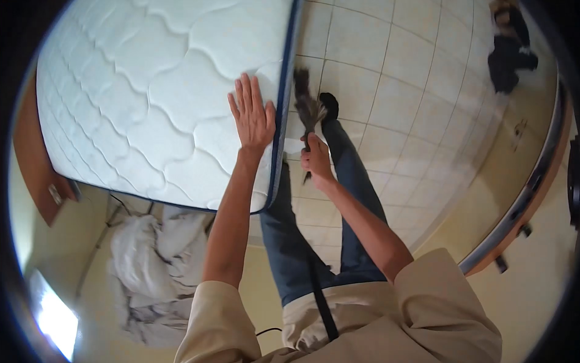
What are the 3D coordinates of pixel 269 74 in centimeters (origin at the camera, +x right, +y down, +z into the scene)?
(-4.6, -23.2, 36.1)

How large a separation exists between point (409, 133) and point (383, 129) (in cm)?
21.4

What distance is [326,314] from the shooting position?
333 mm

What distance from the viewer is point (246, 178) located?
0.374 m

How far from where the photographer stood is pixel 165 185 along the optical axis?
58.7 centimetres

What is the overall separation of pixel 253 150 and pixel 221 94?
0.519 feet

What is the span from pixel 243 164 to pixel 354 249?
0.338m

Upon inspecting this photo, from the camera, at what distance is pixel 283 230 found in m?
0.625

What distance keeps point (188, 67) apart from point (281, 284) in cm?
63.2

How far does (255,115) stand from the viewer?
0.389 metres

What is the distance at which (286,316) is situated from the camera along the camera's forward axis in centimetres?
42.2

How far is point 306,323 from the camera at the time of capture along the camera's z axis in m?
0.370

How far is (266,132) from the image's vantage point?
407 millimetres

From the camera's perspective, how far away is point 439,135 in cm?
97.1

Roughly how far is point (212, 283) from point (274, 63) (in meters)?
0.422

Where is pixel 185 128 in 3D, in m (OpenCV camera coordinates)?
(-0.290, -0.147, 0.449)

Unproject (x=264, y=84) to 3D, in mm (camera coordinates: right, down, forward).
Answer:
(-57, -213, 372)
